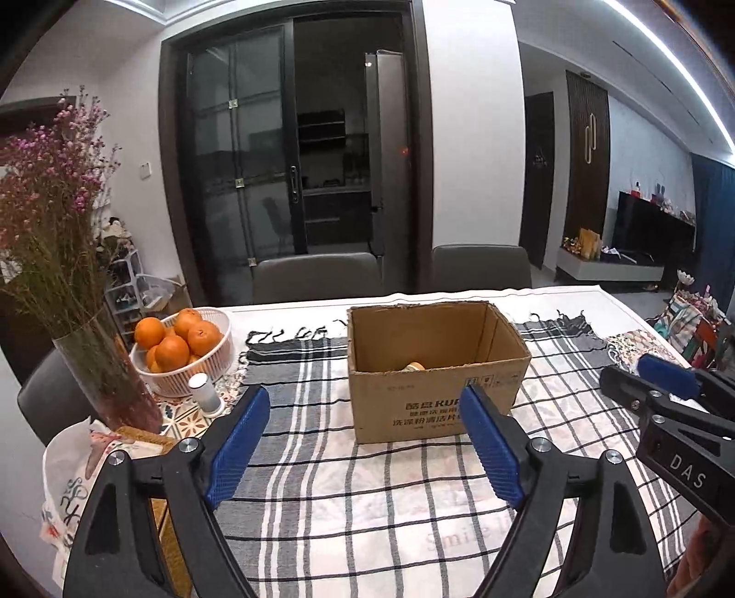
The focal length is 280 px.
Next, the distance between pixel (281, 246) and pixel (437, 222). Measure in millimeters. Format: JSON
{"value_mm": 928}

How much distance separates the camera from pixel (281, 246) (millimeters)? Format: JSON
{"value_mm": 1636}

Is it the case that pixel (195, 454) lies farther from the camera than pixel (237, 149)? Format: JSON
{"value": false}

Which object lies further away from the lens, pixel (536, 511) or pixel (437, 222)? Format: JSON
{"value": "pixel (437, 222)"}

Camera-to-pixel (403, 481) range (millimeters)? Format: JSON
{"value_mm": 326}

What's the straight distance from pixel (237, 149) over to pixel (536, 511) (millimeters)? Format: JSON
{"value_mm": 1770}

